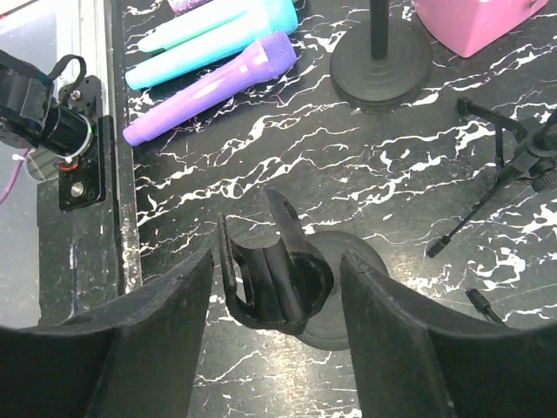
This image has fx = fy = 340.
[request] Teleop check — nudging the hand 8 inches forward, would it still be short of the thin black pole @ (378, 38)? True or false?
[reply] true
[request] does the gripper's pointing line pass within 2 inches of the thin black pole @ (378, 38)
True or false?
[reply] false
[request] tool tip to the tripod stand @ (536, 138), distance please
(Unit: inches) Number only.
[reply] 8.0
